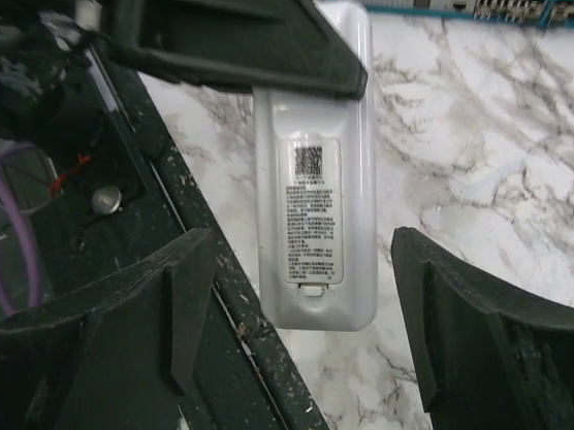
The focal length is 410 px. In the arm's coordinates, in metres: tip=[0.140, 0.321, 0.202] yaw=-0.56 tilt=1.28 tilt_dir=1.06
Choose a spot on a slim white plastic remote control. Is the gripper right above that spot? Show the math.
Slim white plastic remote control: at (313, 141)
Spot straight below the gripper: (306, 243)
Error right in the picture ≈ 0.005 m
Error up in the picture ≈ 0.036 m
Picture right, in the arm's axes = (cos(yaw), sin(yaw)) = (cos(-0.56), sin(-0.56)) = (0.847, -0.531)
Picture up, in the arm's axes = (-sin(yaw), cos(yaw)) = (0.531, 0.847)
Move = error right × picture right + error up × picture up = 0.005 × (0.847, -0.531) + 0.036 × (0.531, 0.847) = (0.023, 0.028) m
Target = tip + move = (0.140, 0.321) + (0.023, 0.028) = (0.163, 0.349) m
Length of the move = √(0.023² + 0.028²) = 0.036 m
Lined up (within 0.02 m)? 0.036 ≥ 0.02, so no
